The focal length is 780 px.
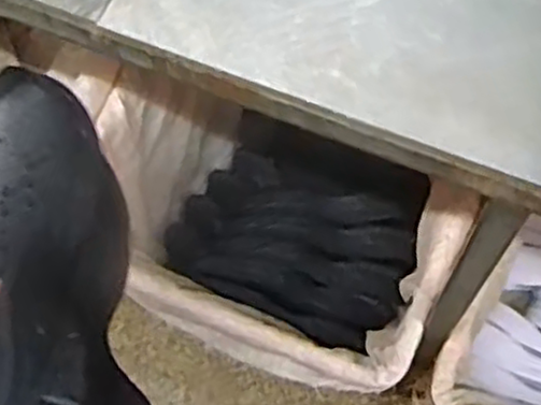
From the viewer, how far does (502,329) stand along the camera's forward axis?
116.2cm

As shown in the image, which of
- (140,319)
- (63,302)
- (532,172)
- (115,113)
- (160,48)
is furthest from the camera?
(140,319)

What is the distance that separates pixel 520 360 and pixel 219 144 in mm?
591

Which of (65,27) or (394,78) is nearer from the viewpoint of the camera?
(394,78)

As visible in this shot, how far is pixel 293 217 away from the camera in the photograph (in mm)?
1126

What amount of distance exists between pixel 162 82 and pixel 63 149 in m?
0.465

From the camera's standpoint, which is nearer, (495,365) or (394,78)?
(394,78)

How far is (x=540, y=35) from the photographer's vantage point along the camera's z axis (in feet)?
1.794

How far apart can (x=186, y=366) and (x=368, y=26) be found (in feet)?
3.210

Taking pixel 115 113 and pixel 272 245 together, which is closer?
pixel 115 113

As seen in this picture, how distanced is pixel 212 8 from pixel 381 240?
1.955ft

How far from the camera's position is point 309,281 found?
1.119 metres

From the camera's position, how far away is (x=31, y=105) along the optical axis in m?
0.581

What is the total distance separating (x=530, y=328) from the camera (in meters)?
1.155

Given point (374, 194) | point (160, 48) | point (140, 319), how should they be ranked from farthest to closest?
1. point (140, 319)
2. point (374, 194)
3. point (160, 48)

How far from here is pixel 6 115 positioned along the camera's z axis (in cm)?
58.8

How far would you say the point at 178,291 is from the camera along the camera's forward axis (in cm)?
93.0

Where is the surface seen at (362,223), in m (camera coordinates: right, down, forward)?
(0.132, 0.031, 1.111)

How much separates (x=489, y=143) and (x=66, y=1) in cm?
31.7

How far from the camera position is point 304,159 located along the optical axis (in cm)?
127.0

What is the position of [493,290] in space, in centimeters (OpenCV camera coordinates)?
(29.8, 11.8, 103.6)

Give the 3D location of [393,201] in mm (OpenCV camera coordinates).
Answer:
(174, -1, 1102)

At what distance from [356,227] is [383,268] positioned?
0.228ft
